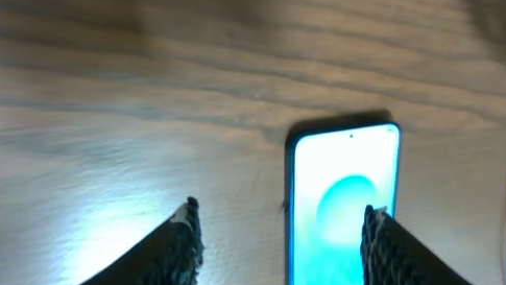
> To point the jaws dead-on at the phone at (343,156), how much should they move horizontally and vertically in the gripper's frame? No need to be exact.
Right by 3 cm, down by 4 cm.
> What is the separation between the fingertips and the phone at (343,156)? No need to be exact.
Approximately 10 cm.
